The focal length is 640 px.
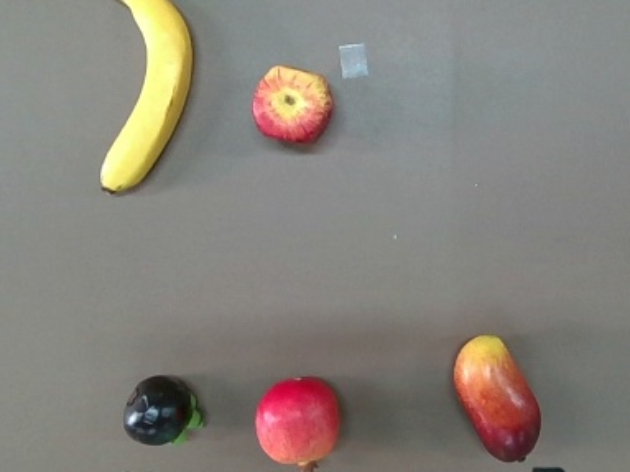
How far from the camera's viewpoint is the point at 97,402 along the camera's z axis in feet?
2.143

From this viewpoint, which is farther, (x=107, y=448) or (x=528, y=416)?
(x=107, y=448)

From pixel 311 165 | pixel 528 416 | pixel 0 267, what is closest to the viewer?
pixel 528 416

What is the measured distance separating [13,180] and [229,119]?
21.5 centimetres

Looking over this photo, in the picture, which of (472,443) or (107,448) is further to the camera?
(107,448)

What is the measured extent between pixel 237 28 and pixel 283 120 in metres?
0.116

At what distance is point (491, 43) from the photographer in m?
0.575

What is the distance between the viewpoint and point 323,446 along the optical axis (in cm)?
57.4

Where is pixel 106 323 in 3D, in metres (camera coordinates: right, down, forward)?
(-0.201, 0.085, 0.644)

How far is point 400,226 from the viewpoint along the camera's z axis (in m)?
0.601

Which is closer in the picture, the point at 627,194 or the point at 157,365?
the point at 627,194

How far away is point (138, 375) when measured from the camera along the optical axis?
645mm

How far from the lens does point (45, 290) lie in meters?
0.648

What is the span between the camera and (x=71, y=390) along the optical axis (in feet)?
2.149

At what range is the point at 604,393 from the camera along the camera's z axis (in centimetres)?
59.1

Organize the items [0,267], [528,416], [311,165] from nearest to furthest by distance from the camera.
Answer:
[528,416], [311,165], [0,267]

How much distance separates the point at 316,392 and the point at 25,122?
37.4 centimetres

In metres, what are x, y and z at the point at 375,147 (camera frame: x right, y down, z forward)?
(0.058, -0.083, 0.597)

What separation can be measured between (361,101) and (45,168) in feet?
1.007

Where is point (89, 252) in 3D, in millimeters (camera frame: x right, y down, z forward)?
(-214, 16, 639)

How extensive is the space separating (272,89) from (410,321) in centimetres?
25.0

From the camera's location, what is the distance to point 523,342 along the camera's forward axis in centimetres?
59.6

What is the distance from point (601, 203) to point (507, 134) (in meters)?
0.111
